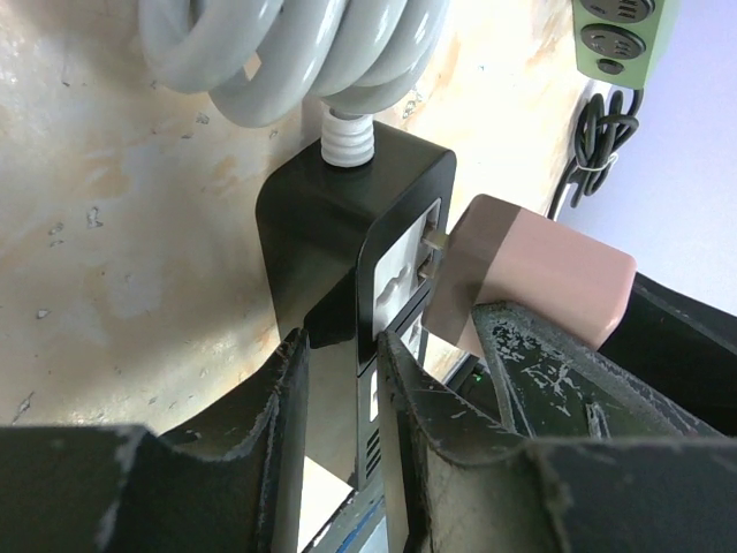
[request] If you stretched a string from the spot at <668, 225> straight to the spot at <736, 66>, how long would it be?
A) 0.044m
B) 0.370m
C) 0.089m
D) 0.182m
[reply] D
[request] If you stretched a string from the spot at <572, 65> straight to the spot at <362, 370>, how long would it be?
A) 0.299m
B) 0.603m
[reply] A
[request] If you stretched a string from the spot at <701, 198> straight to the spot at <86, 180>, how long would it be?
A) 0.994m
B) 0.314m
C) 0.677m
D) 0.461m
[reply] C
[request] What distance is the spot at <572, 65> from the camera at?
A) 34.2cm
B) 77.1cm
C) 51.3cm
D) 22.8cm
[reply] A
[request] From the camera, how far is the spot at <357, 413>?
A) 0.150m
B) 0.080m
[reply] A
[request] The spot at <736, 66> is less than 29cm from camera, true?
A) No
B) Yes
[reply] A
